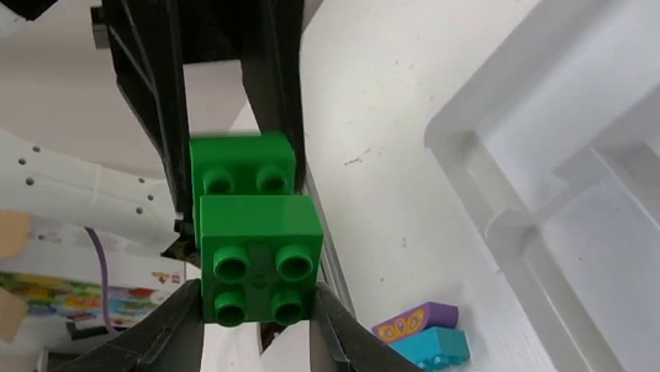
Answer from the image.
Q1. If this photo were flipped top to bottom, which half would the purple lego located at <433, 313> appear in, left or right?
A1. right

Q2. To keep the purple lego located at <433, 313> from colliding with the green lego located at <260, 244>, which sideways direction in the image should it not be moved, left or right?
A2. left

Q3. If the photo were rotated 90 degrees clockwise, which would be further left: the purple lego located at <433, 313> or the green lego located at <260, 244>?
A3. the purple lego

